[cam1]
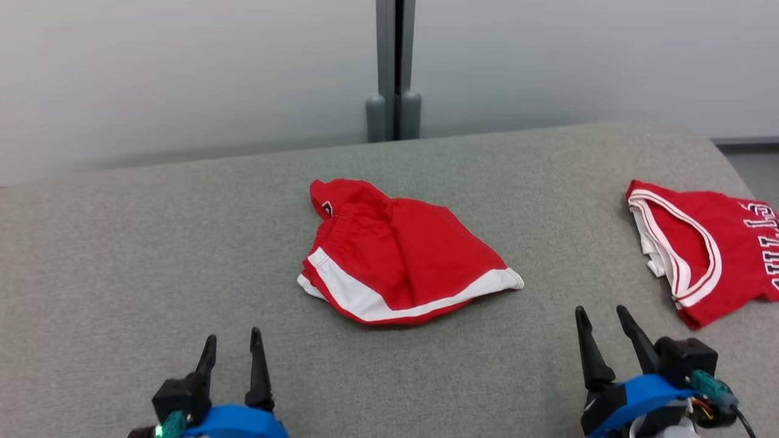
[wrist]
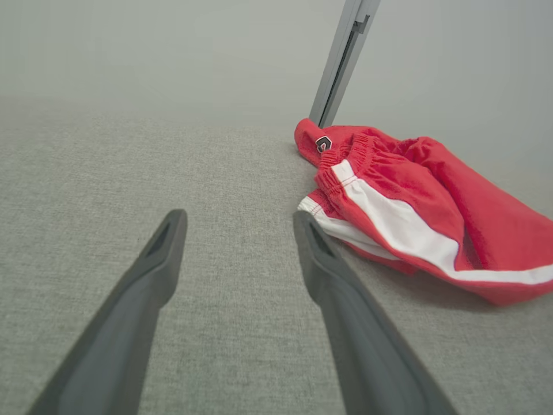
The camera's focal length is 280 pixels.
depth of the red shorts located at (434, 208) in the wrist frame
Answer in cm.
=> Somewhere near 20.1 centimetres.
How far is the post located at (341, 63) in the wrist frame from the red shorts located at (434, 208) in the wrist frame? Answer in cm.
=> It's about 54.5 centimetres.
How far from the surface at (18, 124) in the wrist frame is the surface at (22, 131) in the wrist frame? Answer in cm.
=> The distance is about 2.1 centimetres.
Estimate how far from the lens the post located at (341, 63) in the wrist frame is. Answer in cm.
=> That's 63.7 centimetres.
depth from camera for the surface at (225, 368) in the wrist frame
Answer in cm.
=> 14.1 centimetres, roughly.
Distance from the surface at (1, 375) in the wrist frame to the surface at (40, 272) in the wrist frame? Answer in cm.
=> 5.5 centimetres
